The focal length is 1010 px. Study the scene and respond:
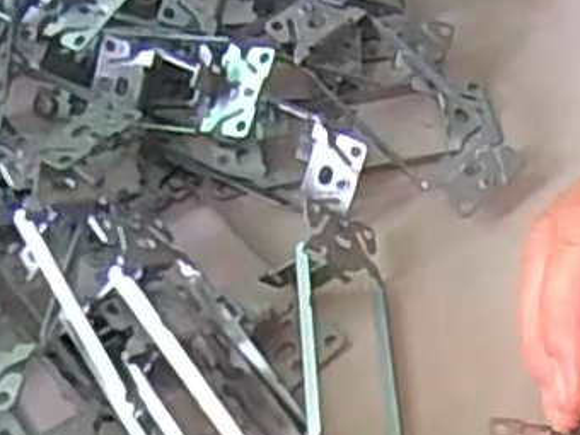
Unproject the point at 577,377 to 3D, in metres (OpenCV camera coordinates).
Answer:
(0.075, 0.043, 0.260)

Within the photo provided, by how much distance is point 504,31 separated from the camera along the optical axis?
40.6 centimetres

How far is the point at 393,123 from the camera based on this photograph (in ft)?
1.287

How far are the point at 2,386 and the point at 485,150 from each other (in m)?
0.168

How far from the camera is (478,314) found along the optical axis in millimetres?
343

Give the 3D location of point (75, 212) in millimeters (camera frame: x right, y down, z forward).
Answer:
(-64, -3, 346)

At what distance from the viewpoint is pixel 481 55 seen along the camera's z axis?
398 mm

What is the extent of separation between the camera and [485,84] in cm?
39.0

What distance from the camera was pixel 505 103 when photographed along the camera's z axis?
1.264ft

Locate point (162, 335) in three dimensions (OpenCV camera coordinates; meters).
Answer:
(-0.033, 0.032, 0.303)

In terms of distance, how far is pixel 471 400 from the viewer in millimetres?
328

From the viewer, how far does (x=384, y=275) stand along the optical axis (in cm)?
35.4

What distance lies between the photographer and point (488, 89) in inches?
15.28
